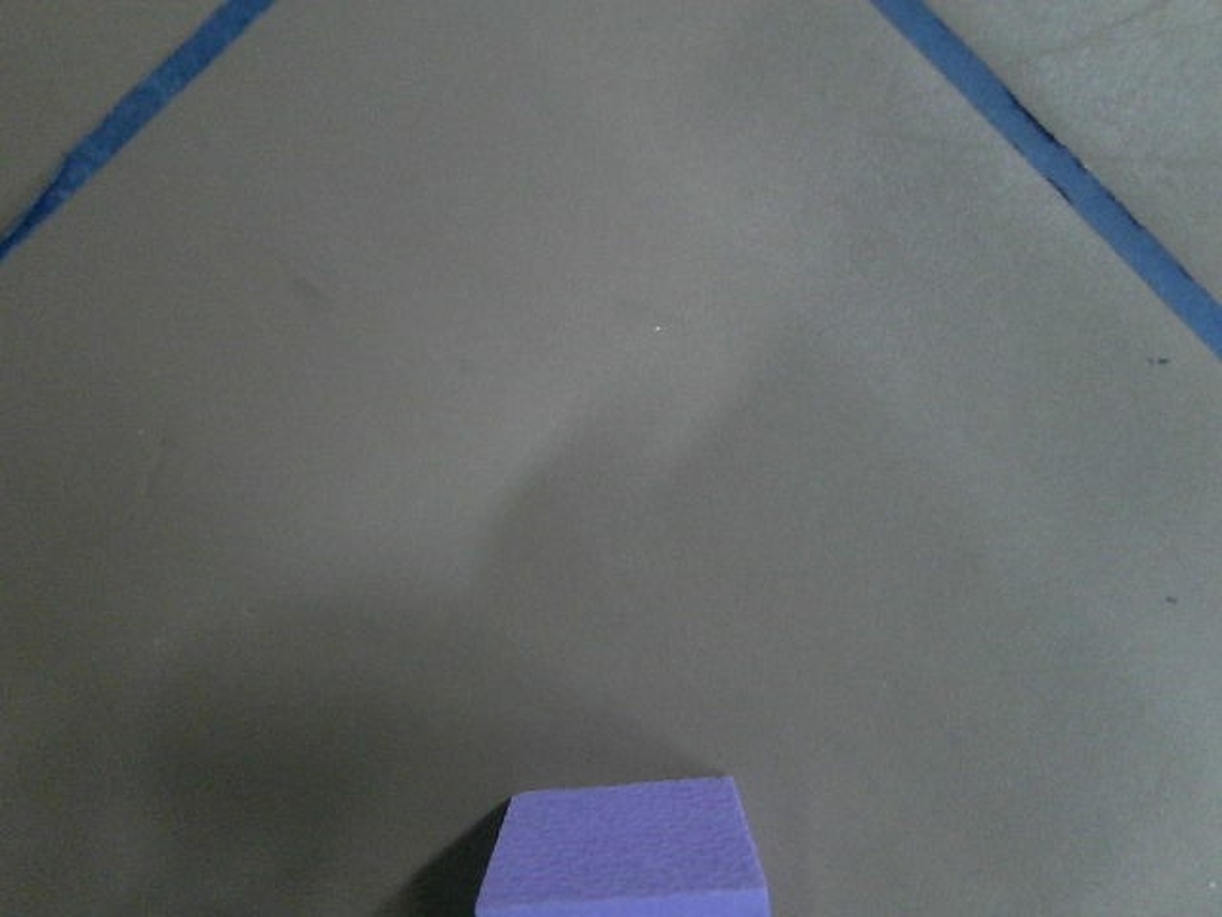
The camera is 0.240 m above the work surface.
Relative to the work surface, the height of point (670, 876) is 0.050 m.
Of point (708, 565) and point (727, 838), point (727, 838) is higher.
